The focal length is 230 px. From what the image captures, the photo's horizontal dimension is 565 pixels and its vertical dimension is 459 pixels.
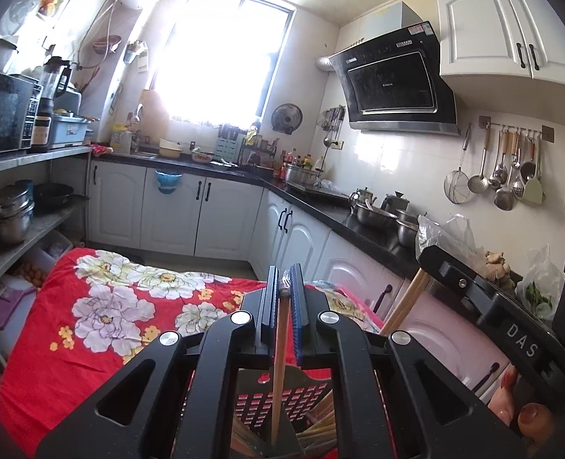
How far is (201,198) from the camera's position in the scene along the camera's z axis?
4.737 feet

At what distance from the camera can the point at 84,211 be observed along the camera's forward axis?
1093 millimetres

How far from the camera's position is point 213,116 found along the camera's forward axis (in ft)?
5.968

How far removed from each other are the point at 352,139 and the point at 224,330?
5.917 ft

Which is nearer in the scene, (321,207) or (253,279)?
(321,207)

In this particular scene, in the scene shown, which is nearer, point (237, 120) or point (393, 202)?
point (393, 202)

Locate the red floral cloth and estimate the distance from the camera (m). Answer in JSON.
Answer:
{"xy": [106, 317], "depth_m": 0.291}

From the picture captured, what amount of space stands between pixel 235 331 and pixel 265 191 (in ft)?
5.028

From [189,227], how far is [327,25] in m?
2.518

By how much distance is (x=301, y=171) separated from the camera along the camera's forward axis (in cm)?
152.6

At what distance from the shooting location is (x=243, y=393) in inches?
6.82

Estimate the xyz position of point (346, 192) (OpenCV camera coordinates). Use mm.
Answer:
(475, -272, 1642)

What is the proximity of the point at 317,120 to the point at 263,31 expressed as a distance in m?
1.140

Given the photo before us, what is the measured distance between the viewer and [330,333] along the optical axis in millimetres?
73

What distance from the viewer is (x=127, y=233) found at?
132.9 cm

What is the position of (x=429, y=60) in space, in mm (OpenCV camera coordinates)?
(711, -794, 699)

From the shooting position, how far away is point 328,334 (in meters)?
0.074

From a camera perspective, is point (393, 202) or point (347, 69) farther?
point (347, 69)
